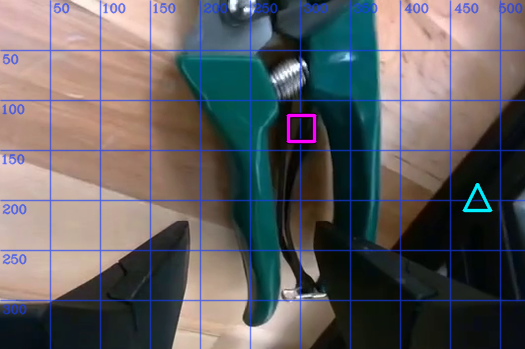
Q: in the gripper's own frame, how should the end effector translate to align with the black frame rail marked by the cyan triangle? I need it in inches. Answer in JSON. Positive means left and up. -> {"left_in": -3.3, "up_in": 0.3}
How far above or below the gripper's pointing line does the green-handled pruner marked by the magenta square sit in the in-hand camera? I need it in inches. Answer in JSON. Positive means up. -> {"up_in": 1.4}
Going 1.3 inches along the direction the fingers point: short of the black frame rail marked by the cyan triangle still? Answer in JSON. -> {"answer": false}
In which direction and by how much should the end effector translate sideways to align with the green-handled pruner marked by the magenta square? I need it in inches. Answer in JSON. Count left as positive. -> {"left_in": -0.5}
